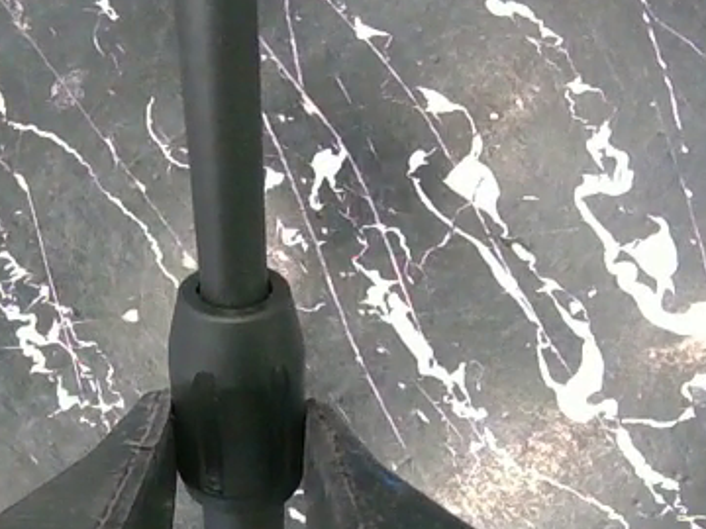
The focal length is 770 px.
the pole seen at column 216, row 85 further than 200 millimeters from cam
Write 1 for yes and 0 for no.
0

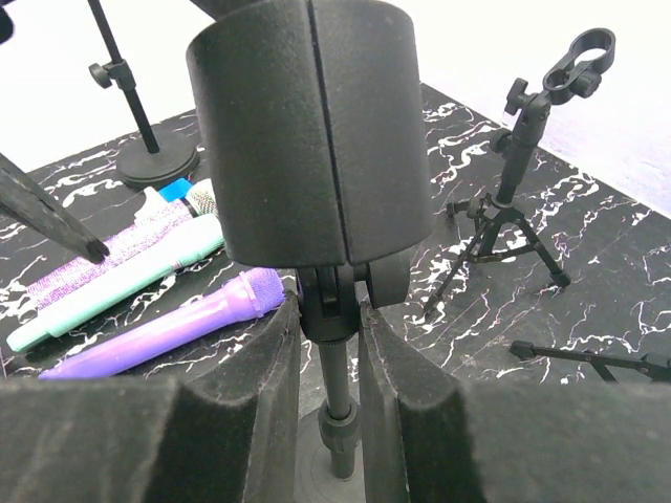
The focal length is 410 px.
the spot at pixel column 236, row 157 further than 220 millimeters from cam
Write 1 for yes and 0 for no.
0

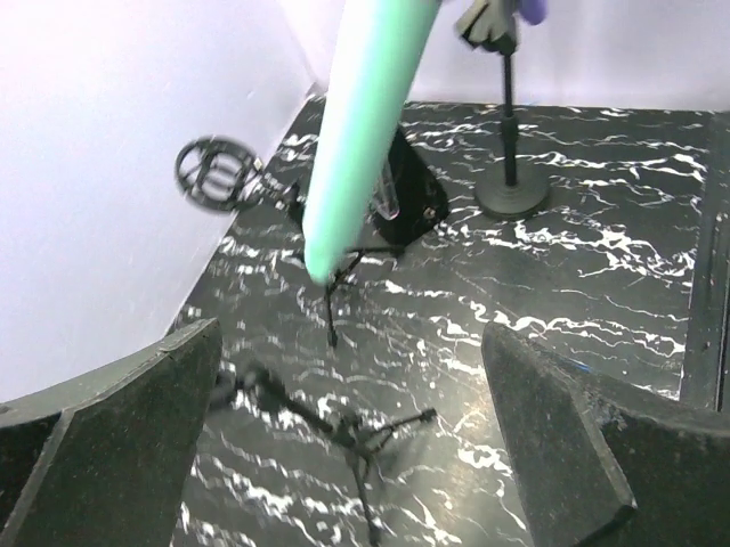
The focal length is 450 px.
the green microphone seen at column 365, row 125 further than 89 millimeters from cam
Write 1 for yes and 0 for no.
1

